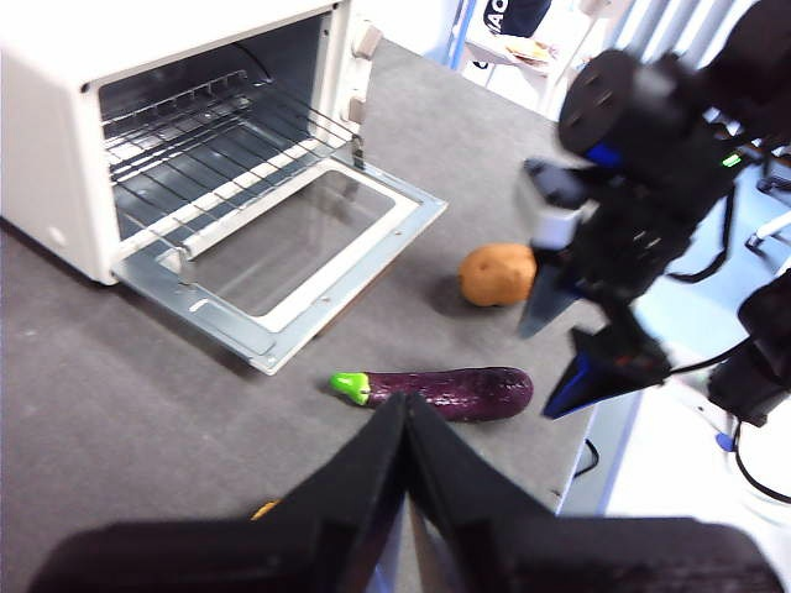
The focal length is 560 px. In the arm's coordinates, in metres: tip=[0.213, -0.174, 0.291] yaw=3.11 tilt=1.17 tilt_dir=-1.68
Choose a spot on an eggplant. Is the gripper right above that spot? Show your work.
Eggplant: at (445, 391)
Where the gripper would land: below the image
Offset right in the image ≈ 0.079 m
Offset up in the image ≈ 0.207 m
Image right, in the arm's axes = (cos(yaw), sin(yaw)) = (cos(3.11), sin(3.11)) = (-1.000, 0.032)
Image up, in the arm's axes = (-sin(yaw), cos(yaw)) = (-0.032, -1.000)
Move = offset right · image right + offset up · image up = 0.079 · (-1.000, 0.032) + 0.207 · (-0.032, -1.000) = (-0.086, -0.204) m
Target = tip + move = (0.213, -0.174) + (-0.086, -0.204) = (0.127, -0.378) m
Distance to move = √((-0.086)² + (-0.204)²) = 0.221 m
Lined up (within 0.02 m)? 0.221 ≥ 0.02, so no
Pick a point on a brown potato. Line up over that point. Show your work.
Brown potato: at (497, 274)
Where the gripper would land: below the image
Offset right in the image ≈ 0.131 m
Offset up in the image ≈ 0.336 m
Image right, in the arm's axes = (cos(yaw), sin(yaw)) = (cos(3.11), sin(3.11)) = (-1.000, 0.032)
Image up, in the arm's axes = (-sin(yaw), cos(yaw)) = (-0.032, -1.000)
Move = offset right · image right + offset up · image up = 0.131 · (-1.000, 0.032) + 0.336 · (-0.032, -1.000) = (-0.142, -0.332) m
Target = tip + move = (0.213, -0.174) + (-0.142, -0.332) = (0.071, -0.506) m
Distance to move = √((-0.142)² + (-0.332)²) = 0.361 m
Lined up before the move (within 0.02 m)? 0.361 ≥ 0.02, so no
